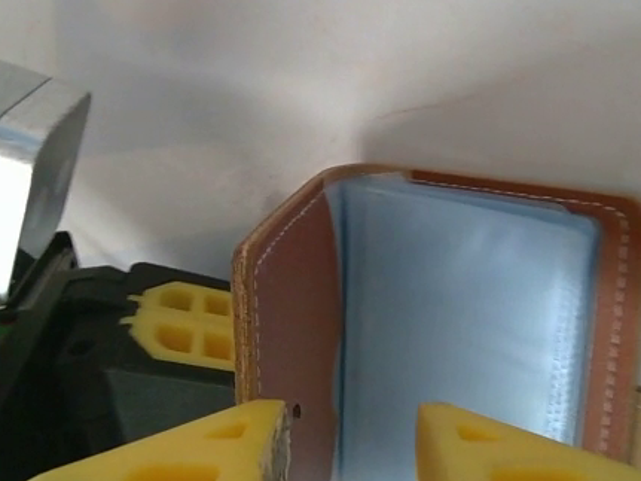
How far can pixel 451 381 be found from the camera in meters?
0.141

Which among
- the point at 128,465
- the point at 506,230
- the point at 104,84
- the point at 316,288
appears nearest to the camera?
the point at 128,465

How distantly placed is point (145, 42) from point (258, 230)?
0.141 meters

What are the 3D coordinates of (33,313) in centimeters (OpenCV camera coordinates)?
(-7.6, 1.9, 15.9)

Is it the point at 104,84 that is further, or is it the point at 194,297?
the point at 104,84

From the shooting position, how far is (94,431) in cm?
15.4

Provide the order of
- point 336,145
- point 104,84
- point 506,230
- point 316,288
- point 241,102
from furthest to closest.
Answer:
1. point 104,84
2. point 241,102
3. point 336,145
4. point 316,288
5. point 506,230

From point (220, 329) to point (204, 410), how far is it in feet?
0.084

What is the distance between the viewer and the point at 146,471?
7.3 cm

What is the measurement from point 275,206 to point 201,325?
0.048m

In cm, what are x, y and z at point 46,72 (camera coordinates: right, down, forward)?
(-14.5, -8.9, 31.0)

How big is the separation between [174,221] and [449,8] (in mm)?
148

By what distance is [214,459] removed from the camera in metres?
0.073

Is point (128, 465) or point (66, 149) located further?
point (66, 149)

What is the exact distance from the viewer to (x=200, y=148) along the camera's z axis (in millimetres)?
219

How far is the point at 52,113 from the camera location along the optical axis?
0.433 feet

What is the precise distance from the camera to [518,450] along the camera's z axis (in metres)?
0.073

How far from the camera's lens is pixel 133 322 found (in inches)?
6.36

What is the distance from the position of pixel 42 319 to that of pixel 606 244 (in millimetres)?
138

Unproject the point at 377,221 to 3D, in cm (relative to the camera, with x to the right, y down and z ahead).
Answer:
(1.4, -0.5, 14.5)

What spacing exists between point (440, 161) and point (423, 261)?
2.6 cm

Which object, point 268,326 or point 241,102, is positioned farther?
point 241,102

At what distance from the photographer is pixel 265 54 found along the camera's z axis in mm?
183
